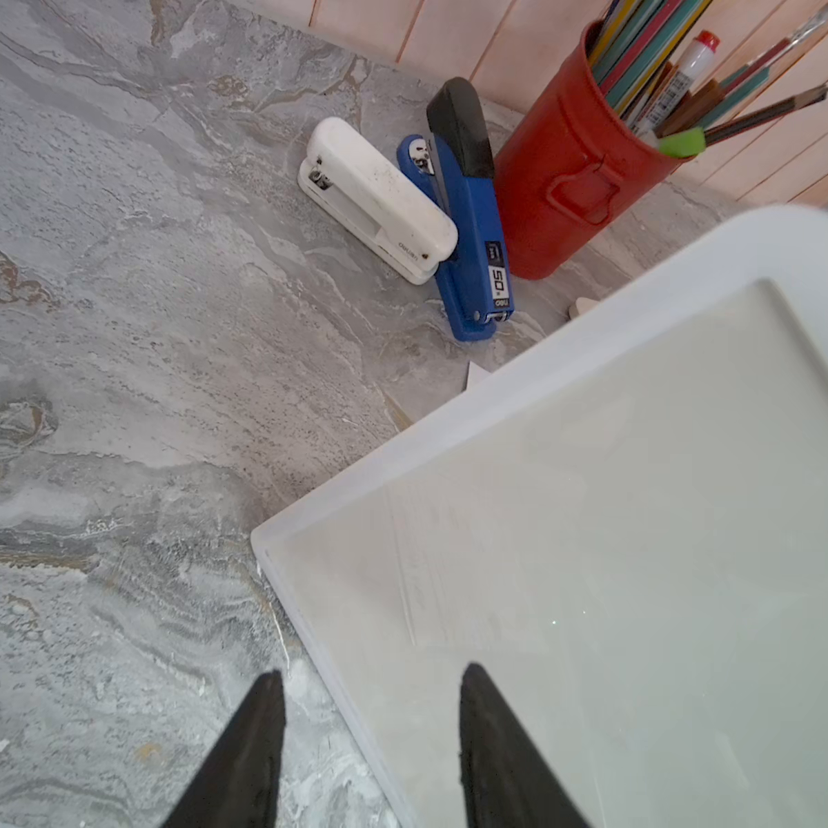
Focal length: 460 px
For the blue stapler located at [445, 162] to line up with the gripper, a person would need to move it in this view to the left.
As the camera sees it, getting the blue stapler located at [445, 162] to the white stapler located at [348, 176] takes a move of 6.1cm to the left, 2.2cm down and 2.6cm back.
